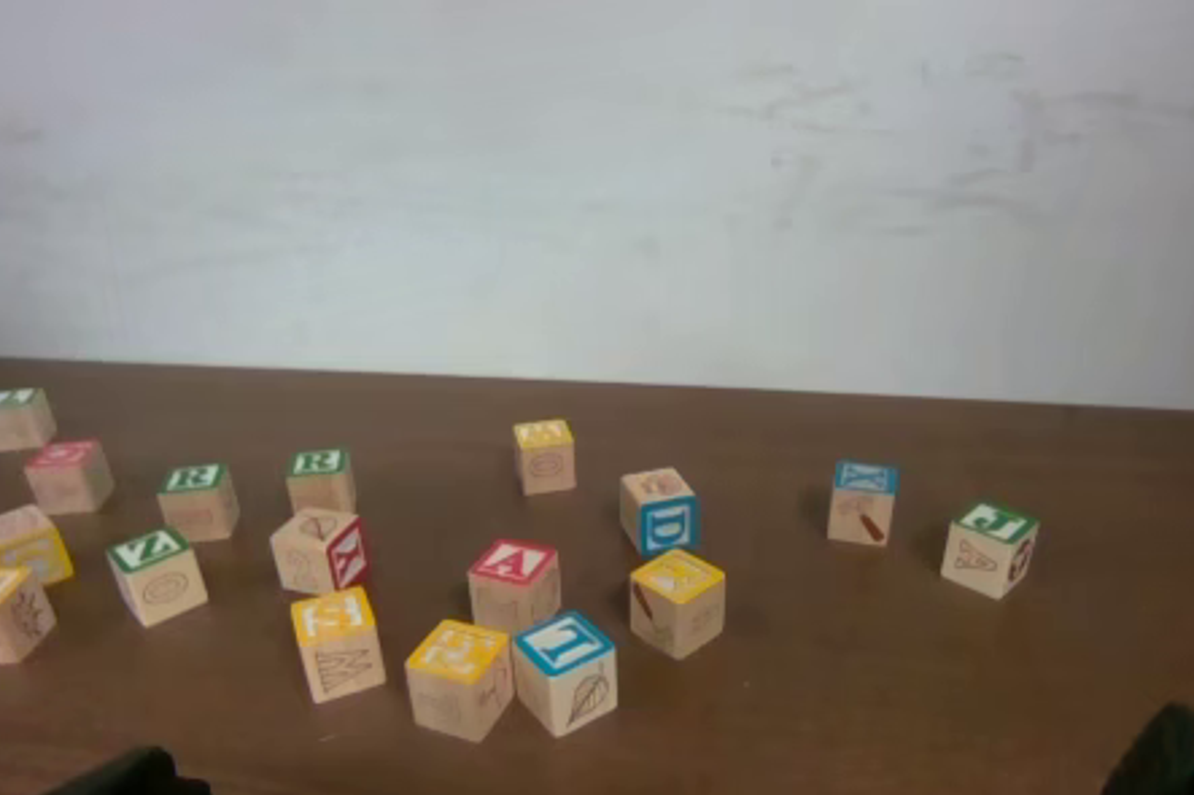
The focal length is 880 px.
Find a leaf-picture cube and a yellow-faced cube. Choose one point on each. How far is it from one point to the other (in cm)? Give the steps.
Leaf-picture cube: at (677, 580), depth ≈ 37.5 cm
Yellow-faced cube: at (330, 618), depth ≈ 35.8 cm
Gap across the image ≈ 14.4 cm
Depth gap = 37.5 − 35.8 = 1.7 cm
Distance = √(gap across the image² + depth gap²) = √(14.4² + 1.7²) = 14.5 cm
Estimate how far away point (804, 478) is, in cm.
52.0
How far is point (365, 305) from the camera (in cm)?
65.1
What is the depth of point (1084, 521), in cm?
47.1
